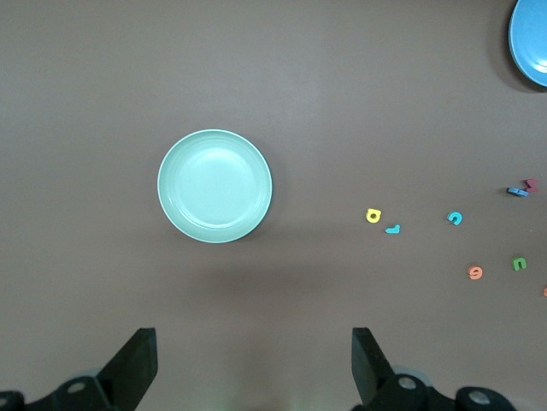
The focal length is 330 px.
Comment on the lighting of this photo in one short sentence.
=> The lighting is soft and fairly even, with faint shadows on the surface.
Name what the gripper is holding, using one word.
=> Nothing
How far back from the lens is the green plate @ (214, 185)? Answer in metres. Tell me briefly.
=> Roughly 0.592 m from the viewpoint.
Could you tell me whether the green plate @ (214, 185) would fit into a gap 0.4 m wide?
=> Yes
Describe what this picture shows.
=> A grey surface seen from above holds a mint-green plate, part of a blue plate and several small colourful letter- or number-shaped pieces, with two black gripper fingers at the bottom edge.
